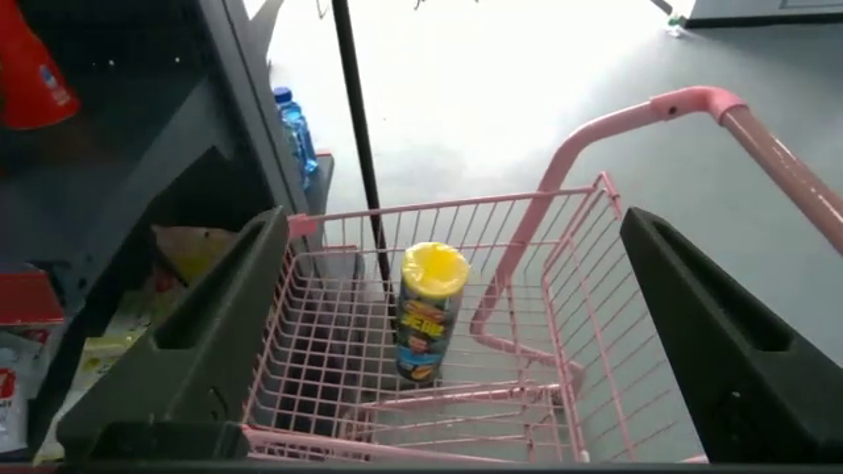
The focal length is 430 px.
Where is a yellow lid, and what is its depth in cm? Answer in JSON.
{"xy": [435, 267], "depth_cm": 43.7}
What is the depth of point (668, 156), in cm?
182.1
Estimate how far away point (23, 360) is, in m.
0.630
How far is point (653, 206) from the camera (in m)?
1.629
